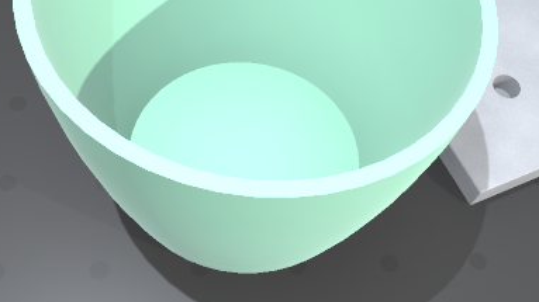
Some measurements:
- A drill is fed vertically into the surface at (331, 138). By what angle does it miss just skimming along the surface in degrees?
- 90°
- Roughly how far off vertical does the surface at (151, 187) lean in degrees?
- 3°
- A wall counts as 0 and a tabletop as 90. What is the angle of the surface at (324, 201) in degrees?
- 2°
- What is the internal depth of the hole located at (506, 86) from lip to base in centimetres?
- 1cm
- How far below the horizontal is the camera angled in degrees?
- 59°
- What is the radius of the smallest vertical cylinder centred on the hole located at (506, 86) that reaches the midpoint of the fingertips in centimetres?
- 19cm
